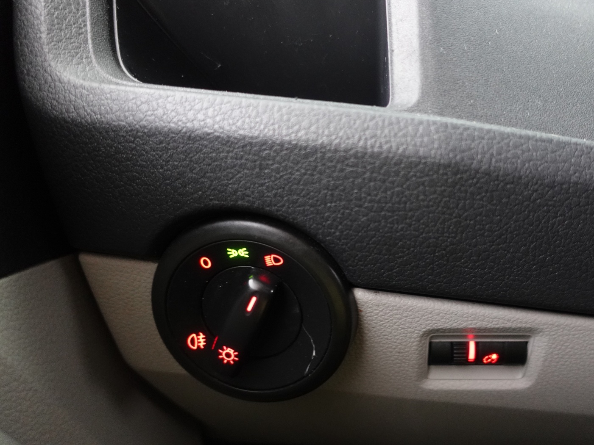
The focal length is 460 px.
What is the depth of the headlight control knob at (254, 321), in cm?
17.2
